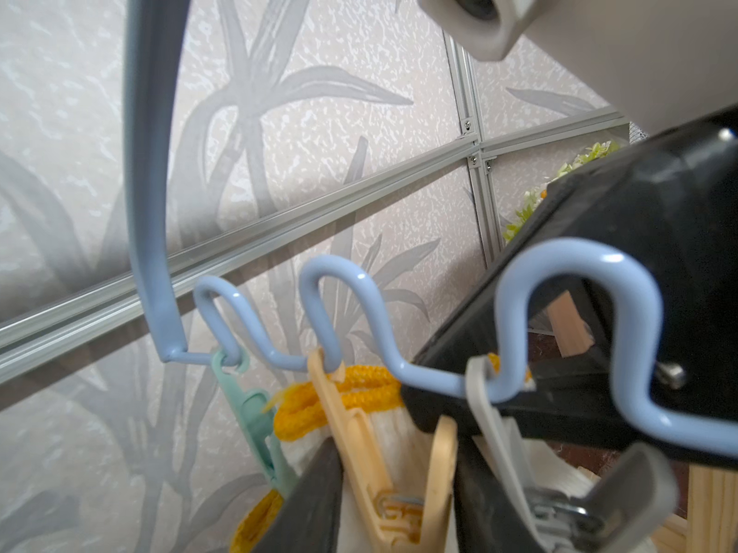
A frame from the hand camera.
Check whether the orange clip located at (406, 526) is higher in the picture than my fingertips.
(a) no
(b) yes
a

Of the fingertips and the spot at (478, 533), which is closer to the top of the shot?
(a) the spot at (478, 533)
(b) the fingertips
b

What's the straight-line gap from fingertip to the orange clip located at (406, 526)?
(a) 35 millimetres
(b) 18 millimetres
b

